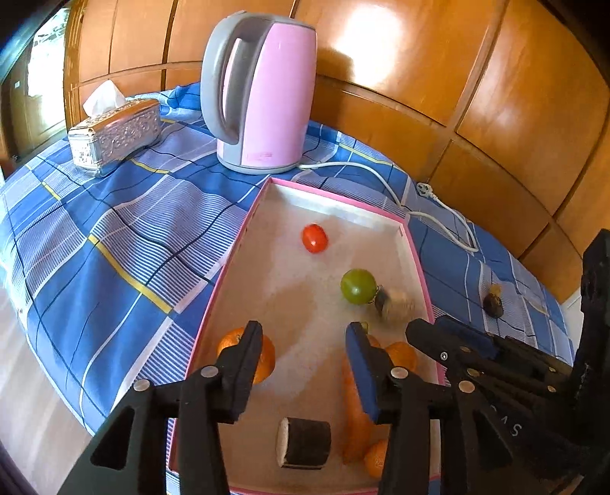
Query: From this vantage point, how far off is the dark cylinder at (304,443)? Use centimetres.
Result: 9.8 centimetres
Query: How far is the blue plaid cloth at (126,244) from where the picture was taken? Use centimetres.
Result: 19.2 centimetres
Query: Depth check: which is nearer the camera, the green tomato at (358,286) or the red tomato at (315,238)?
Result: The green tomato
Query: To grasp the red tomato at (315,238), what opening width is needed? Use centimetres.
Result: 2.6 centimetres
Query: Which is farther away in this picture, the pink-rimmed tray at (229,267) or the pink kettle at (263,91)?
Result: The pink kettle
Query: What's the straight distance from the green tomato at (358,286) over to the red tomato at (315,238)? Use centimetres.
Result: 6.6 centimetres
